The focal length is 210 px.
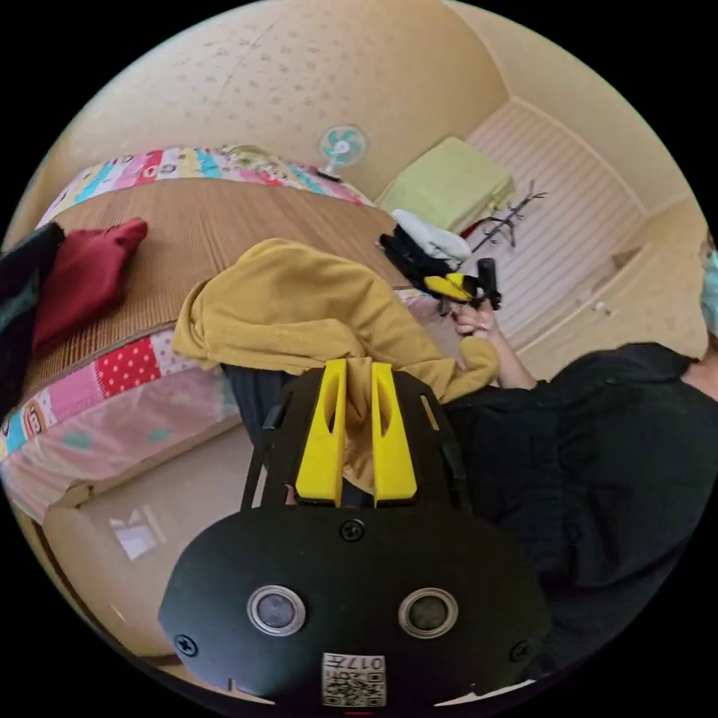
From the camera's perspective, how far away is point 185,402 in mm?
344

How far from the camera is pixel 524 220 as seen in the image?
1565 millimetres

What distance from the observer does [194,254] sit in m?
0.353

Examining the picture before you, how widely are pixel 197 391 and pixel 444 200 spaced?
8.371 ft

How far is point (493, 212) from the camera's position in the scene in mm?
1713

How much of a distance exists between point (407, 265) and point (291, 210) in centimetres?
54.9

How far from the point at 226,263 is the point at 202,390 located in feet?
0.952

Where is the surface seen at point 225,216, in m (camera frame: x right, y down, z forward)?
(-0.431, -0.471, 0.472)

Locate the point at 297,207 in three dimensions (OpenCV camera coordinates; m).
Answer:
(-0.284, -0.689, 0.730)

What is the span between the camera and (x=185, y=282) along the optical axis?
314 millimetres

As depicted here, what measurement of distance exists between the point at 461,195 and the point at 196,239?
239.4 centimetres

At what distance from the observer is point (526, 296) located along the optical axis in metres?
1.937

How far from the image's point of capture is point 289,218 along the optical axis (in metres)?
0.653

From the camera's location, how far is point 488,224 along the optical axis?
1.799 m

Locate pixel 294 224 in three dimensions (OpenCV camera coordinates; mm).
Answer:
(-250, -518, 641)

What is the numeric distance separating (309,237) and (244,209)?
10.53 inches

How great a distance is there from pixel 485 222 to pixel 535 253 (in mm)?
679

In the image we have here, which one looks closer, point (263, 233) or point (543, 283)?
point (263, 233)

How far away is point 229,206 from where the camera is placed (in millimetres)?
507
